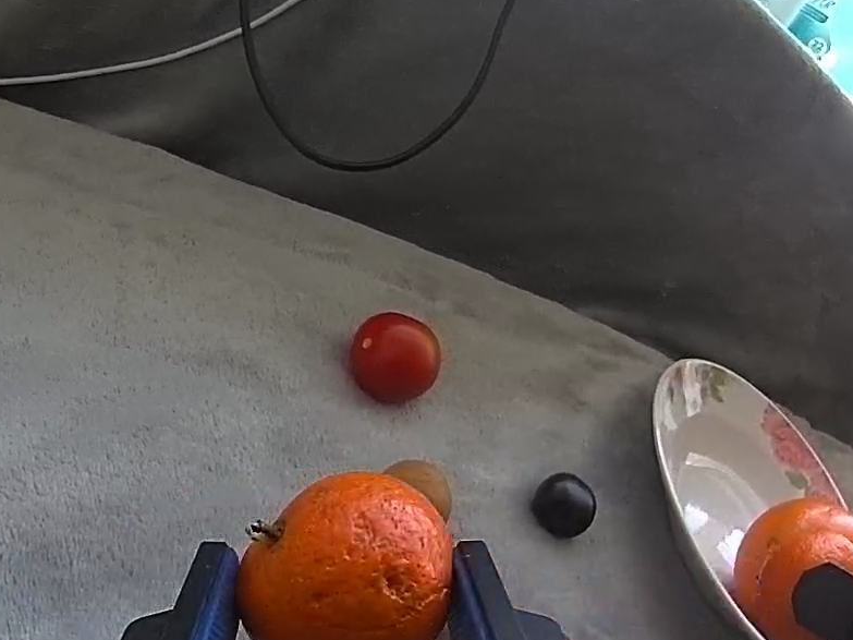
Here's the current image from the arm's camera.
Question: gripper aperture needed for the red cherry tomato near 395,353 in m? Leave out the unit.
Answer: 0.032

Question: Tell me the distance from the viewpoint to the red cherry tomato near 395,353. Give it in m. Leave out the unit.
Answer: 0.227

Question: If you stretched a string from the red cherry tomato near 395,353 straight to the dark fruit near 564,506, how long would it be in m? Leave out the unit.
Answer: 0.080

